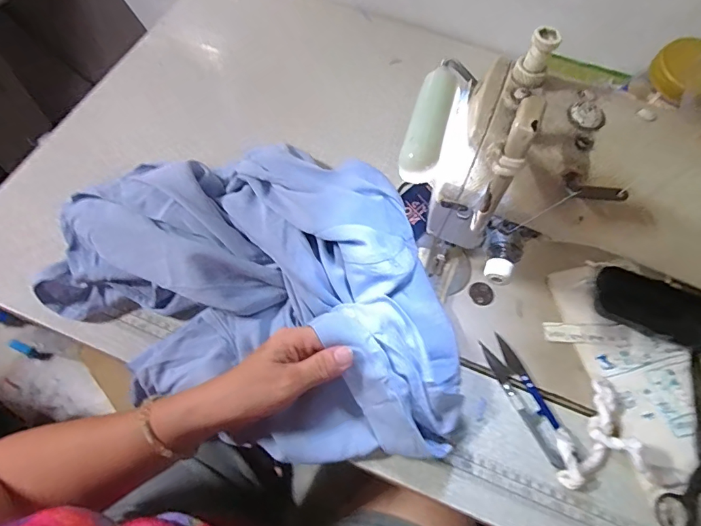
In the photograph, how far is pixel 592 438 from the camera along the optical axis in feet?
1.236

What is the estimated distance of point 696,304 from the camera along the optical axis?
1.431 feet

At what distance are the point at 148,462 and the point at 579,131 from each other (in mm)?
384

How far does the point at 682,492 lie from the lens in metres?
0.362

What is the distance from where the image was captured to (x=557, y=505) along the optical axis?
1.183ft

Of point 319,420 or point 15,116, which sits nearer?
point 319,420

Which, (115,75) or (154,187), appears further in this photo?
(115,75)

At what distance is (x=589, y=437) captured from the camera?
37.9 cm

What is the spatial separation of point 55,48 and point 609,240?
0.867 meters

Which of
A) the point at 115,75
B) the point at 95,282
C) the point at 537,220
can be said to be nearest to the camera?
the point at 537,220

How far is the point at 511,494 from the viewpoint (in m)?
0.363

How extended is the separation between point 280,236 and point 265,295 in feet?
0.175

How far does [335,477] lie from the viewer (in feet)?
3.410

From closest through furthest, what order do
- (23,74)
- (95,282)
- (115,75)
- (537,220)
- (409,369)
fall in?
(537,220) < (409,369) < (95,282) < (115,75) < (23,74)

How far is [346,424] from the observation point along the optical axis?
1.200ft

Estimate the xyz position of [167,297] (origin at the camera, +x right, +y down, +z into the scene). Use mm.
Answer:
(-166, 31, 406)

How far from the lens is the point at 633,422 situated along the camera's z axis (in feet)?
1.282

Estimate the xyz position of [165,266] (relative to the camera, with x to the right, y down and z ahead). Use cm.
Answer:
(-15.4, 0.3, 37.4)

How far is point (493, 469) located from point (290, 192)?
290 millimetres

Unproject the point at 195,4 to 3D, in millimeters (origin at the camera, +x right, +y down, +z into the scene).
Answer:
(-201, -335, 582)

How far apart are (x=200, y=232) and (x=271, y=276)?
0.237 feet

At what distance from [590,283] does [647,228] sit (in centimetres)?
20.5

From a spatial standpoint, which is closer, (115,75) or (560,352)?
(560,352)
